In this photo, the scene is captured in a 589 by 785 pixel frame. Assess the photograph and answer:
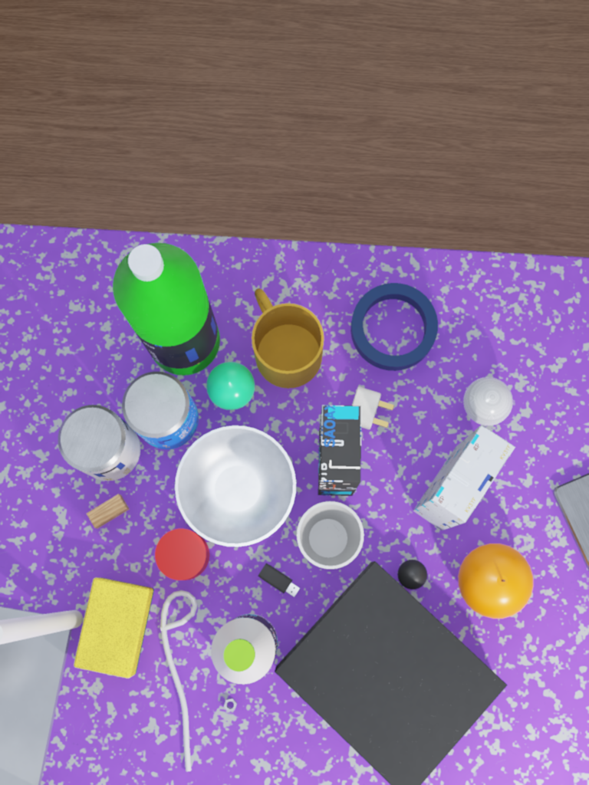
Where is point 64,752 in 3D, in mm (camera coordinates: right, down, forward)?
(-261, 407, 1132)

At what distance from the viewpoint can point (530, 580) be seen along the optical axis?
110.2 centimetres

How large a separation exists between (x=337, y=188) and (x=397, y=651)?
50.07 inches

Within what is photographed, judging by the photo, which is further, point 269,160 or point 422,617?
point 269,160

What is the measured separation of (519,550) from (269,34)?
1.453m

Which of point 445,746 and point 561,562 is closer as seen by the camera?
point 445,746

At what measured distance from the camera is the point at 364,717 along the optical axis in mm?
1072

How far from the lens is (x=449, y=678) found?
1.079 m

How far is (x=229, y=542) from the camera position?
1.140m

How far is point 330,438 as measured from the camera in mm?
1019

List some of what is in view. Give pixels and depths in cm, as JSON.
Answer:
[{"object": "plug", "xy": [278, 579], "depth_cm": 115.7}]

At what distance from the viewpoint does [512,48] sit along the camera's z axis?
86.24 inches

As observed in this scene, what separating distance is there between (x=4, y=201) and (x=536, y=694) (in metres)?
1.534

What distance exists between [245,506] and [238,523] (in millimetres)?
21

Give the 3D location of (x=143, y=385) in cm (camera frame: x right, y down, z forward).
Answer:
(-16.6, -0.8, 109.6)

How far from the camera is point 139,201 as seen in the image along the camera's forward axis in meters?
2.132

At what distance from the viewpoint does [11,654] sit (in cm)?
114.0
